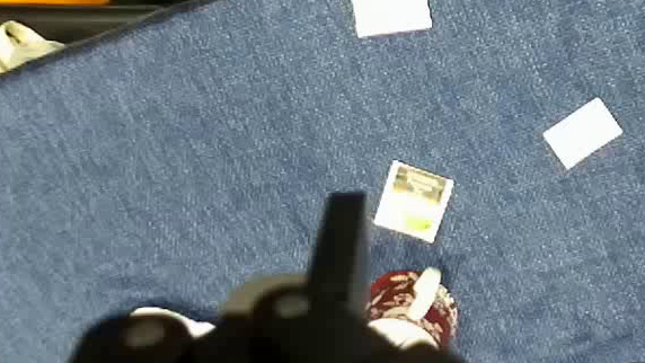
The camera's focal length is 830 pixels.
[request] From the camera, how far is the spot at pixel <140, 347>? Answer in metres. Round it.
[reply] 0.11 m from the camera.
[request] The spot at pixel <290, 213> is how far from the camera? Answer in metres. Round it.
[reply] Estimated at 0.79 m.
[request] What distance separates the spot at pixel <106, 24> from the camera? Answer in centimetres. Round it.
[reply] Roughly 106 cm from the viewpoint.
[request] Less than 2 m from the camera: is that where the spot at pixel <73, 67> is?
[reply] yep
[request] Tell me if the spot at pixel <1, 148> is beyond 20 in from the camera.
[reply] yep
